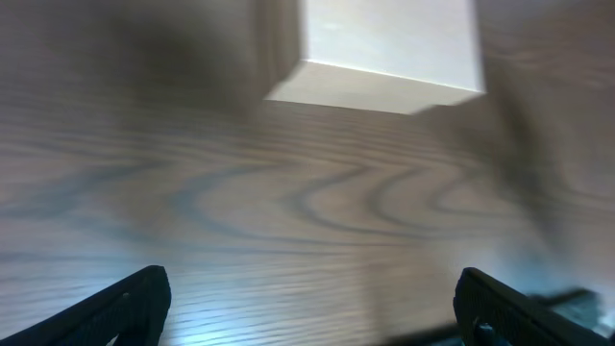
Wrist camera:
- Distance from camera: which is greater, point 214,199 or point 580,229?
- Point 580,229.
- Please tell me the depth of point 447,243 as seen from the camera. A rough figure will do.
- 16 inches.
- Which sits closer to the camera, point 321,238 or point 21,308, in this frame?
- Point 21,308.
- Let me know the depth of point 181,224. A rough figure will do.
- 11 inches.
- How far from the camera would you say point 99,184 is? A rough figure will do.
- 10 inches.
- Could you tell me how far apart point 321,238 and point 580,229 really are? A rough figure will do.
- 21 inches.
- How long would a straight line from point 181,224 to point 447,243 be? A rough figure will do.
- 13 inches.
